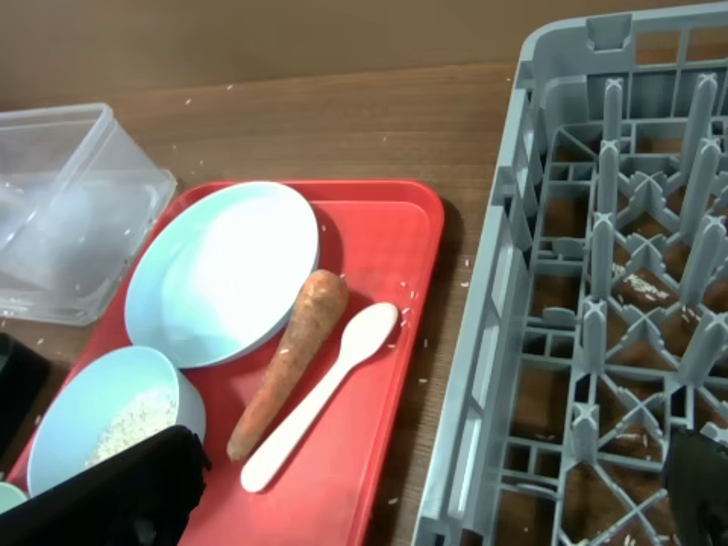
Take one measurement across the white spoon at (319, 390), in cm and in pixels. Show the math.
Real span ≈ 15.6 cm
Opposite edges: (243, 484), (390, 304)
Span in the image = √((390 - 243)² + (484 - 304)²) = 232 px
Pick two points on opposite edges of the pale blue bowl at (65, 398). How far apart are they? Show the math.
Real span ≈ 12.1 cm
Opposite edges: (35, 436), (191, 385)
Span in the image = √((191 - 35)² + (436 - 385)²) = 164 px
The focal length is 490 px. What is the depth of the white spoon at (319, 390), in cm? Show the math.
Depth = focal length · real span / span in the image = 490 · 15.6 / 232 = 32.9 cm
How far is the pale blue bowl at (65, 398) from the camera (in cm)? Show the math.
Depth = focal length · real span / span in the image = 490 · 12.1 / 164 = 36.2 cm
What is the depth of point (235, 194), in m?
0.47
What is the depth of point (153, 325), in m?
0.42
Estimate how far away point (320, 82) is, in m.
0.56
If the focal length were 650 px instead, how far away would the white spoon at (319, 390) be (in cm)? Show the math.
Depth = focal length · real span / span in the image = 650 · 15.6 / 232 = 43.7 cm
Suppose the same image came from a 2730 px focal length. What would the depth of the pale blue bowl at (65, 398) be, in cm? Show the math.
Depth = focal length · real span / span in the image = 2730 · 12.1 / 164 = 201.4 cm
